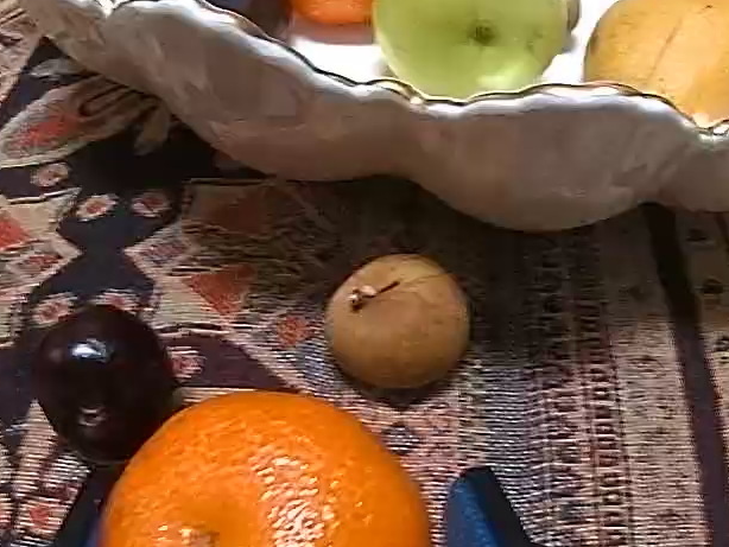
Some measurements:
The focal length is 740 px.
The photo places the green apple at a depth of fifteen centimetres.
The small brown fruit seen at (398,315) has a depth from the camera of thirteen centimetres.
